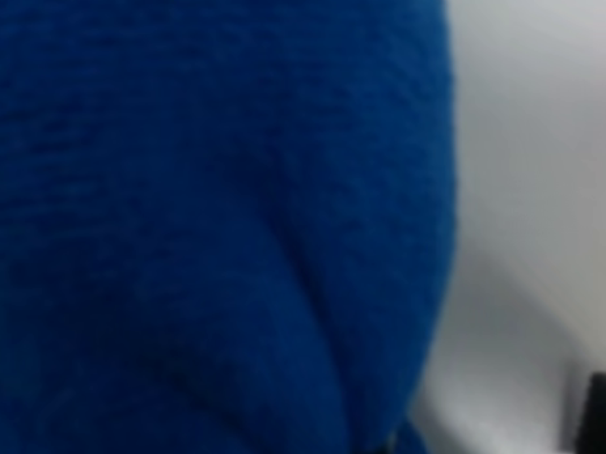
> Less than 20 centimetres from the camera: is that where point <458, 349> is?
yes
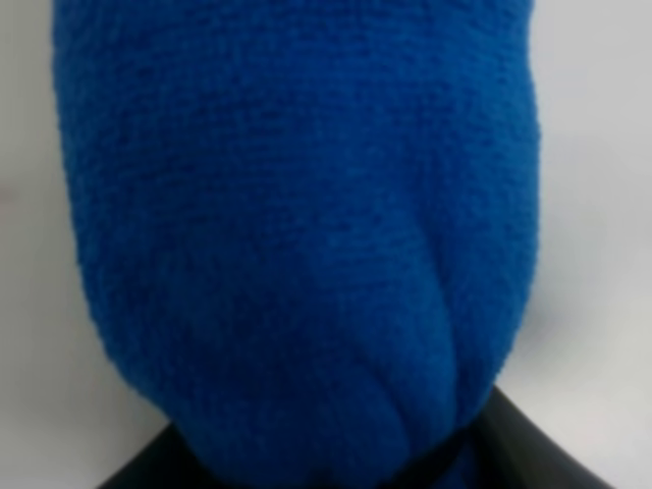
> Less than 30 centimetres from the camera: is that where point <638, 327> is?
yes
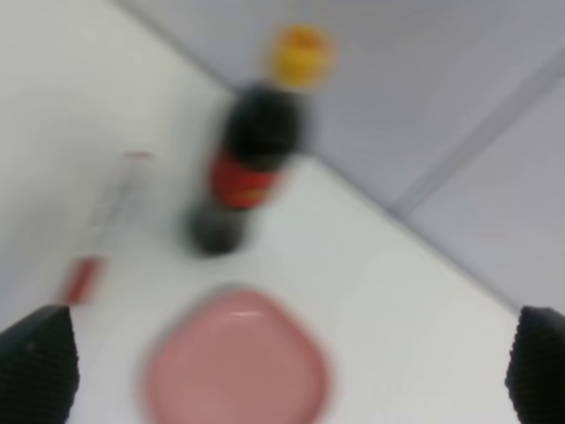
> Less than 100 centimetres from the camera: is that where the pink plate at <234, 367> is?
yes
